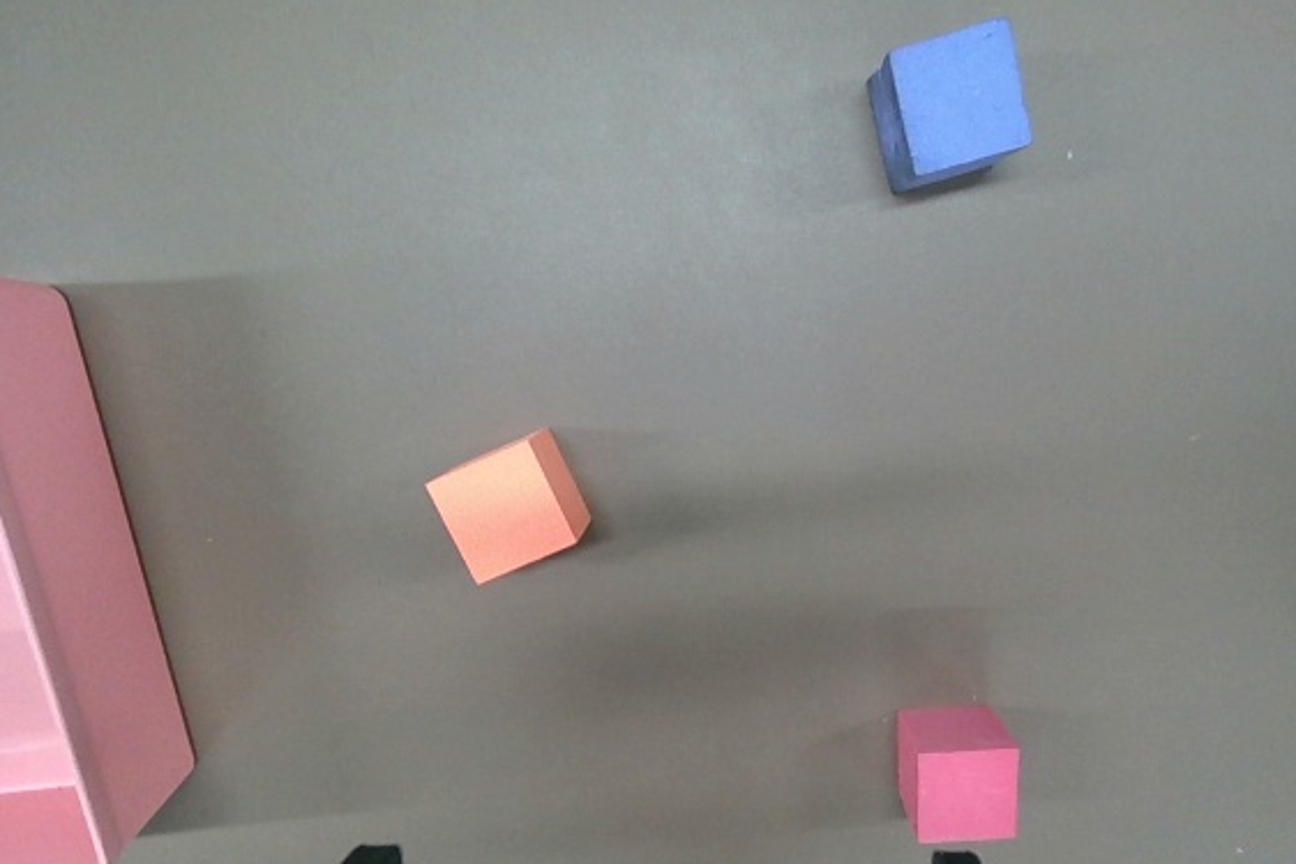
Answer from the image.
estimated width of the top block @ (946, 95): 3in.
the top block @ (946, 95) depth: 17in.
